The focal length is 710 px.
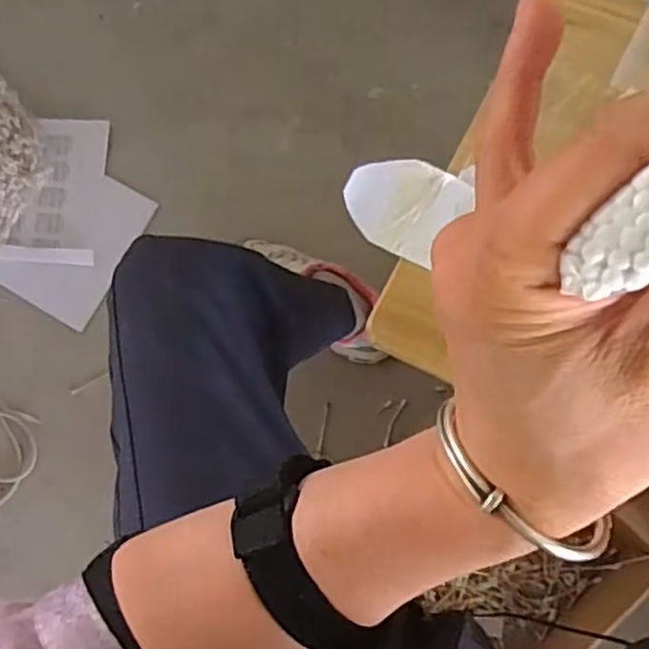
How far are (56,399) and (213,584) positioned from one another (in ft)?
2.682

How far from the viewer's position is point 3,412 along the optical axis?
0.965 metres

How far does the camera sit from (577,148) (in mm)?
164

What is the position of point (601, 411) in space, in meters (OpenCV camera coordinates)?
(0.063, 0.022, 0.178)

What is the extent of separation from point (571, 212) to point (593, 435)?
5.4 centimetres

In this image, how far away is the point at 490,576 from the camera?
0.919 m

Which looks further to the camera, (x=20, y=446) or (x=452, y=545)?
(x=20, y=446)

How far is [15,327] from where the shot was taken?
3.239ft

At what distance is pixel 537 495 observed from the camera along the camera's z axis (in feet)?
0.642

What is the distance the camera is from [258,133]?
105.1cm

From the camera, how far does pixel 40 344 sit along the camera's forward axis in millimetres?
986

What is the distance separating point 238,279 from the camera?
0.615 m

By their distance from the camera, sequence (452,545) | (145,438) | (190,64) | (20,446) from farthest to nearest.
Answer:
1. (190,64)
2. (20,446)
3. (145,438)
4. (452,545)

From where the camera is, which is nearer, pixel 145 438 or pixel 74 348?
pixel 145 438

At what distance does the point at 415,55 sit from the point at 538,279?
96.6cm

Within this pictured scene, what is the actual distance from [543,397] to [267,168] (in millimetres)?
896

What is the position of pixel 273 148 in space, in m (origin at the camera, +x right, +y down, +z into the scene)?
(-0.081, -0.241, 1.040)

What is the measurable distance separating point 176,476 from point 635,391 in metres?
0.377

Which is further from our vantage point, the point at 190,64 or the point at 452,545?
the point at 190,64

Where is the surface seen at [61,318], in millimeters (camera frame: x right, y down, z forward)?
(-387, -4, 988)

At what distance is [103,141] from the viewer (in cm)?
105.3

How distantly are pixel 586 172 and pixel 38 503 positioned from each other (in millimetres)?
948

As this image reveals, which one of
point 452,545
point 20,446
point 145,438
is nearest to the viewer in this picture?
point 452,545
